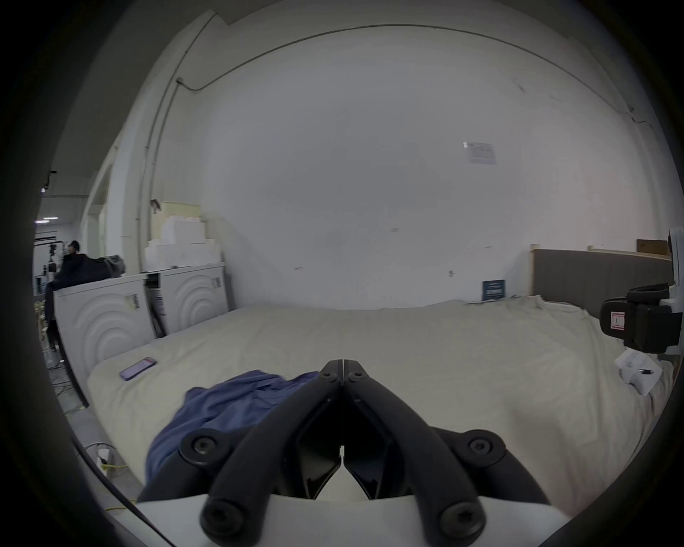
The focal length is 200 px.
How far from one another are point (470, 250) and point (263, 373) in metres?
1.25

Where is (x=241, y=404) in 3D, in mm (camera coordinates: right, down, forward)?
(-238, 305, 369)

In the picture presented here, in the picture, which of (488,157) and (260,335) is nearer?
(260,335)

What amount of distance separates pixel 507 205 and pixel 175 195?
117.61 inches

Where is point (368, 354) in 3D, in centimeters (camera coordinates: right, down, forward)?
(8.4, 26.1, 61.9)

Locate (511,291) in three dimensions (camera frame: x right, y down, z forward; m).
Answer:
(1.126, 0.116, 1.035)

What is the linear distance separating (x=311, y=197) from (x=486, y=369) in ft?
4.23

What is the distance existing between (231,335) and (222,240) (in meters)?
1.00

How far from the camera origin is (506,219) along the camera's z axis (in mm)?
1000

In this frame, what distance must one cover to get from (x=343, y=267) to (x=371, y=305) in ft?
0.96

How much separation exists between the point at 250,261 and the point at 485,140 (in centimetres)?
193.1

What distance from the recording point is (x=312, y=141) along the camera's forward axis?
1.21 metres

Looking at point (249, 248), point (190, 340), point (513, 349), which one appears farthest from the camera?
point (249, 248)

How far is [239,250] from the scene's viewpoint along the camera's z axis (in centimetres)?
143.8

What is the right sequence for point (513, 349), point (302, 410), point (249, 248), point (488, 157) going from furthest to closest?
point (249, 248), point (488, 157), point (513, 349), point (302, 410)

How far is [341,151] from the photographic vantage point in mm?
1178

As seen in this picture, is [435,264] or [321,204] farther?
[321,204]

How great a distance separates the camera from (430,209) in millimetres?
1114

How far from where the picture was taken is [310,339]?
2.494ft

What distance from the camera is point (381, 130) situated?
3.613ft

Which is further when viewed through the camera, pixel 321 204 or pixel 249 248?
pixel 249 248

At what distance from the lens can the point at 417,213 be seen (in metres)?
1.13

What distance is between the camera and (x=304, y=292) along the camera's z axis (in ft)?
4.43
